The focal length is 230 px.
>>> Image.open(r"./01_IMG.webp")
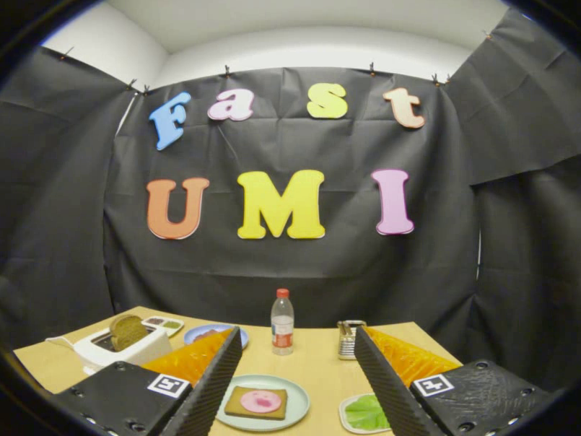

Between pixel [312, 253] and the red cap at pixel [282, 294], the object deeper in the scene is pixel [312, 253].
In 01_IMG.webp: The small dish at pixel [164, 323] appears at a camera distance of 65.0 cm.
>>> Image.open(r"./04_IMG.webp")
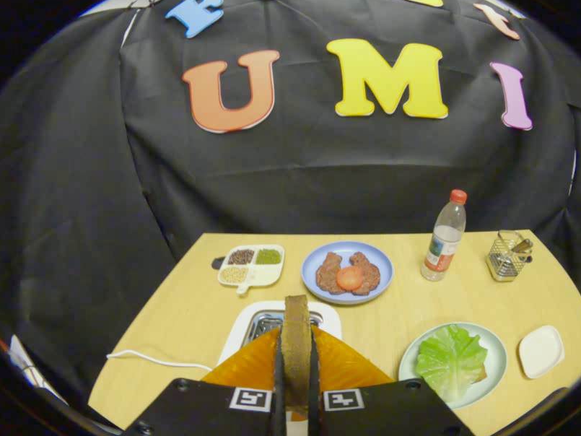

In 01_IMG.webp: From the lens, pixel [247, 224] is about 93.8 cm away.
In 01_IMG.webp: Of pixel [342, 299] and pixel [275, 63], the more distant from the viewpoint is pixel [275, 63].
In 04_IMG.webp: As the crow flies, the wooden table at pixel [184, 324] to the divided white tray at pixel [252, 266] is 22.6 cm.
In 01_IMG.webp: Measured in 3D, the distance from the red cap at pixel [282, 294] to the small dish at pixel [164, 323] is 48.6 cm.
